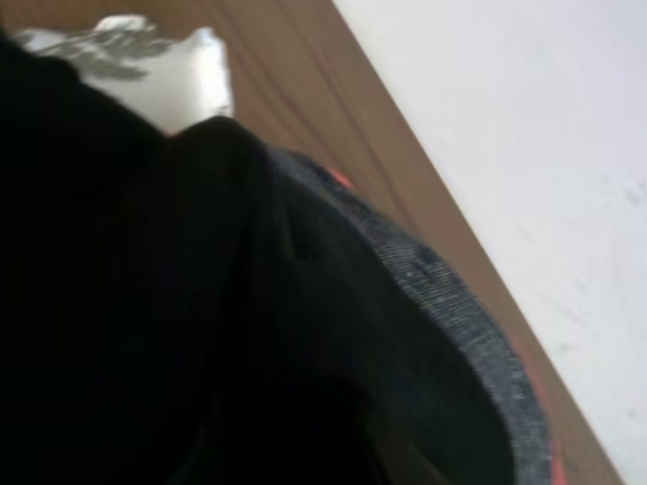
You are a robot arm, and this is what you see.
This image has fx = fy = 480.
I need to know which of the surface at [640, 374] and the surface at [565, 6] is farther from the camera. surface at [640, 374]
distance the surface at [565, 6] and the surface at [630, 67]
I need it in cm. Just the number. 6.4
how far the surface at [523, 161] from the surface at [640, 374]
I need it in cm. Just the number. 23.8
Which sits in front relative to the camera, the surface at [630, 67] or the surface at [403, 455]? surface at [403, 455]
